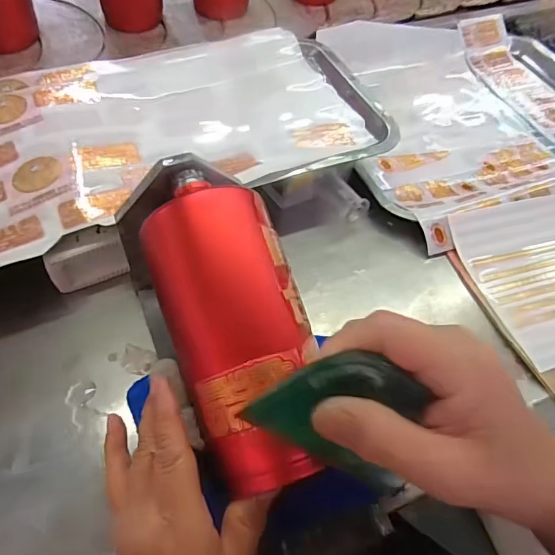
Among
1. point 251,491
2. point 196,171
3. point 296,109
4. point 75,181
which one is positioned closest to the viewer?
point 251,491

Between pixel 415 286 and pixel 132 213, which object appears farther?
pixel 415 286

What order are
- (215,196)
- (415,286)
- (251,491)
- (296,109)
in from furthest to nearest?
(296,109) → (415,286) → (215,196) → (251,491)

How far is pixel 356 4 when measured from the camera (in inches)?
24.53

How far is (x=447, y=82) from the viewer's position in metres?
0.590

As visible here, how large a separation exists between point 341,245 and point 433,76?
30.8 centimetres

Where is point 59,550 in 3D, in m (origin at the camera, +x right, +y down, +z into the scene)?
(-0.138, 0.172, 0.277)

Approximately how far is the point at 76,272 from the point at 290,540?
256 millimetres

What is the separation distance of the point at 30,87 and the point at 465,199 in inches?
17.51

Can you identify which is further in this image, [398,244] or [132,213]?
[398,244]

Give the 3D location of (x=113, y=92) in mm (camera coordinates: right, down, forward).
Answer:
(-168, -188, 439)

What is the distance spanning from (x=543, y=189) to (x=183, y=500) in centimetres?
44.3

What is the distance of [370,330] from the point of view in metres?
0.192

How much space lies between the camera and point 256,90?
459 millimetres

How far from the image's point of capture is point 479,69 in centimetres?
59.8

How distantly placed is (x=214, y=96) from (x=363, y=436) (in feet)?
1.225

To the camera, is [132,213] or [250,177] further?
[250,177]

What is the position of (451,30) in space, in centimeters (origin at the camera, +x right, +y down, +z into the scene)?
(22.3, -32.1, 58.6)

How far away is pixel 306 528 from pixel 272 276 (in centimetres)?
16.0

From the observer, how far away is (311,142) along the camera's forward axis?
0.433 meters

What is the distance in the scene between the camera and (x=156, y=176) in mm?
295

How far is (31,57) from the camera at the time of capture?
0.509m

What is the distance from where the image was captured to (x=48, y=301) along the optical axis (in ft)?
1.239
